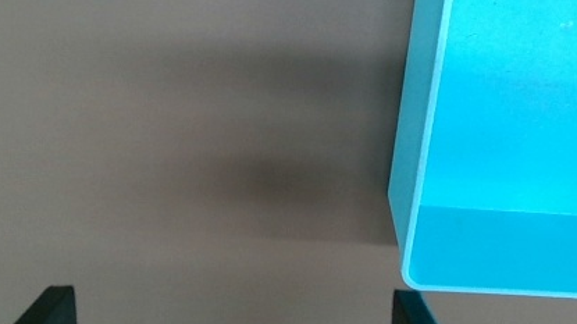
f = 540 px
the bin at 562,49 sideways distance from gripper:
Right: 8.8 inches.
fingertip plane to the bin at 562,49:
9.3 inches.
